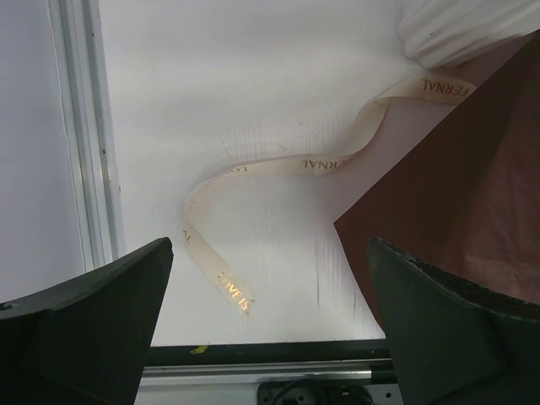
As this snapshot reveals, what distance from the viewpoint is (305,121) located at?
33.0cm

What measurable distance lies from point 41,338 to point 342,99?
0.32 meters

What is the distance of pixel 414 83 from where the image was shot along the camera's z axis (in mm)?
321

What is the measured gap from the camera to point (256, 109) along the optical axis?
1.079 feet

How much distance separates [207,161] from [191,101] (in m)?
0.06

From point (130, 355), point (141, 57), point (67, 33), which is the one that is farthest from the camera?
point (67, 33)

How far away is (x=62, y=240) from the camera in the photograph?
0.39 m

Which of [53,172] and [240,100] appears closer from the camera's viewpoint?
[240,100]

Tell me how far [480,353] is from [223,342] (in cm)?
34.3

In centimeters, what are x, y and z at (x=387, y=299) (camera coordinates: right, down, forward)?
(4.4, 3.4, 12.3)

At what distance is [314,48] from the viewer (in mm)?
319

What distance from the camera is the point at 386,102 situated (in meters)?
0.33

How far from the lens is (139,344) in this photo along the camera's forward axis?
11.4cm

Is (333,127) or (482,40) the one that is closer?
(482,40)

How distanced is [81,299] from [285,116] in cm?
28.1

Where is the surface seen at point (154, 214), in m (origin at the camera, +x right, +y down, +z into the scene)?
(-0.123, 0.007, 0.350)

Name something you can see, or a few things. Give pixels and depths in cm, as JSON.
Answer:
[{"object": "cream ribbon", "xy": [287, 164], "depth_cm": 33.3}]

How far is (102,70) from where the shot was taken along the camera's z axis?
1.091ft
